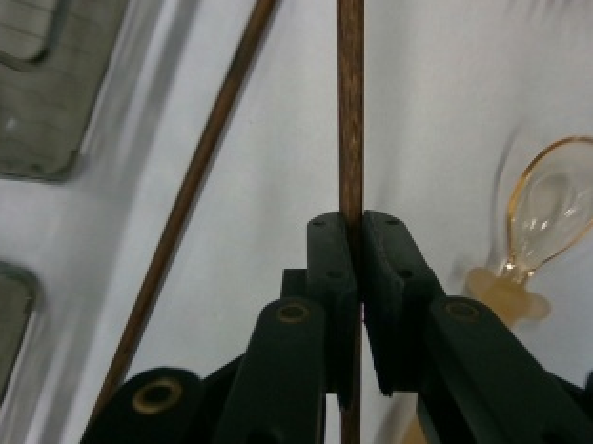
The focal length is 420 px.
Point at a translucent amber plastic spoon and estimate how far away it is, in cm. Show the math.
Position in the image: (567, 185)
Opposite edges: (507, 206), (572, 243)
Size in the image = sqrt((572 - 507)^2 + (243 - 206)^2) = 75 px
Physical size ≈ 2.6 cm
Distance = focal length * physical size / size in the image = 420 * 2.6 / 75 = 14.6 cm
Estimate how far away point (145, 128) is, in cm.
15.2
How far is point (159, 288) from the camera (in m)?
0.152
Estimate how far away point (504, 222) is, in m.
0.144
